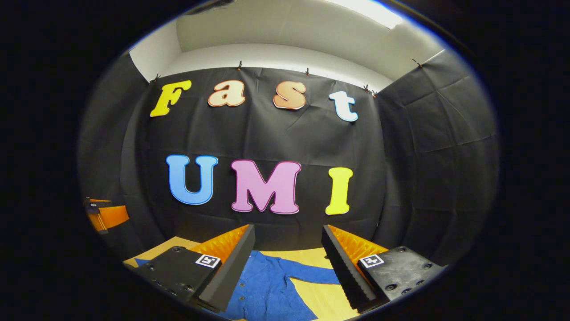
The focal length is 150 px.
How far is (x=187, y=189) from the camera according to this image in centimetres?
63.0

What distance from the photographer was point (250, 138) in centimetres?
71.2

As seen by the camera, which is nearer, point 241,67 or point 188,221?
point 188,221

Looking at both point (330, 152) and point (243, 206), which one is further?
point (330, 152)

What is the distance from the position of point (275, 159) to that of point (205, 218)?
54.5cm

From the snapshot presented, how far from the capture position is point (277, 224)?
2.301 feet

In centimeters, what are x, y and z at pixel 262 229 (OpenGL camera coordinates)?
(-12.8, -40.2, -69.4)

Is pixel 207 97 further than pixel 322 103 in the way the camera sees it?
No

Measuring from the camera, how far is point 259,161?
70.4 centimetres

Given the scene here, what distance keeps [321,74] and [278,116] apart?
0.662 m

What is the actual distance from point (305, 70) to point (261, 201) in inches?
44.19

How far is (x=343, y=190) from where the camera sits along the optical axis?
753mm

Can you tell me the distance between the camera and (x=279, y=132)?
74.1 cm

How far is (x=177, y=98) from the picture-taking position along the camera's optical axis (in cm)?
65.1

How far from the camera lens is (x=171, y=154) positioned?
0.610 meters

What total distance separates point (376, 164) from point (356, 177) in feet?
0.704

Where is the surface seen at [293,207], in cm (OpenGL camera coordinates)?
(3.9, -25.4, -70.5)

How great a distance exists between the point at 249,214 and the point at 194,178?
363 mm

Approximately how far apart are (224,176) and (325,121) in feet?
2.212

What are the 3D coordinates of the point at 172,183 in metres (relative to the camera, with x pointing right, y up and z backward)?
(-0.640, -0.120, -0.605)

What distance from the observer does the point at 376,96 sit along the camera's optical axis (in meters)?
0.960
